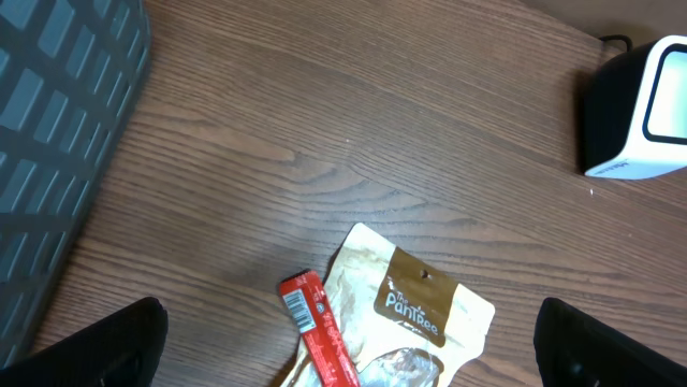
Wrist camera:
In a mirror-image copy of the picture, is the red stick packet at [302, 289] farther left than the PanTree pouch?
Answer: no
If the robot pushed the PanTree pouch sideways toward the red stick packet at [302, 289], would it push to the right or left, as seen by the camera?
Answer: left
